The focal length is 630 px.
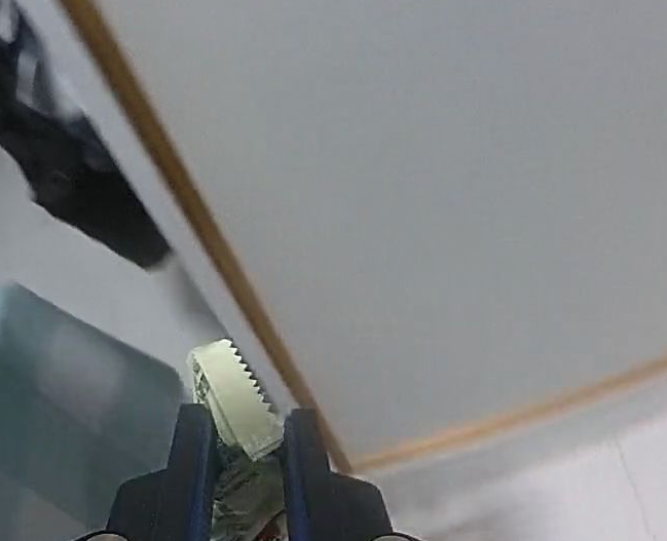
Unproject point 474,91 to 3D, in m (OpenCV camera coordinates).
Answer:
(0.074, -0.090, 0.312)

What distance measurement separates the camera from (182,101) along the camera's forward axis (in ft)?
0.935

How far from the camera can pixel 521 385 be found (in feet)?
1.702

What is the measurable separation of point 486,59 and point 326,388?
0.883ft

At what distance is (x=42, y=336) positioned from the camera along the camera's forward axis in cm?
40.1

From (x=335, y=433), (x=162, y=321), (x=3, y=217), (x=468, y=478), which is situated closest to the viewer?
(x=335, y=433)

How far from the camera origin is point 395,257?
0.383 metres

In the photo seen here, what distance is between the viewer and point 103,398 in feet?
1.462

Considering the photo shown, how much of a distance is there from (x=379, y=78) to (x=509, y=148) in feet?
0.297

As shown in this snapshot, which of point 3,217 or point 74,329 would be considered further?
point 3,217

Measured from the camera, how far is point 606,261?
16.77 inches

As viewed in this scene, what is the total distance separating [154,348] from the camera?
918 mm

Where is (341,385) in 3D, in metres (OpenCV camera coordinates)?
(0.007, 0.085, 0.469)

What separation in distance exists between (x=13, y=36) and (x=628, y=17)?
0.371 m

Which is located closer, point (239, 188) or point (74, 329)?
point (239, 188)

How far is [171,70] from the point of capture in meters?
0.273

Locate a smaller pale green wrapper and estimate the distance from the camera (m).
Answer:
(247, 474), 0.128 m

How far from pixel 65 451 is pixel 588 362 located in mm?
422
